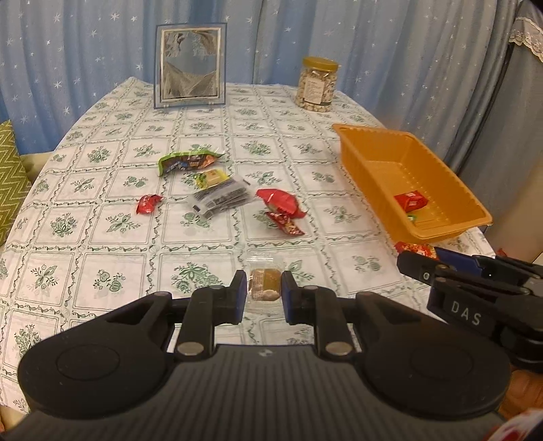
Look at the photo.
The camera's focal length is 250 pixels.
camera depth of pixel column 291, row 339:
22.2 centimeters
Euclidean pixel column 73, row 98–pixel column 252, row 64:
68.2 centimeters
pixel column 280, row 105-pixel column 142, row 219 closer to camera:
pixel column 142, row 219
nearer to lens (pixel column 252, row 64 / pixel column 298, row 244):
pixel column 298, row 244
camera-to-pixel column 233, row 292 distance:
10.2 centimeters
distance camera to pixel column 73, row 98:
67.4 centimeters
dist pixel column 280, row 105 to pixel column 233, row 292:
61.6 centimeters
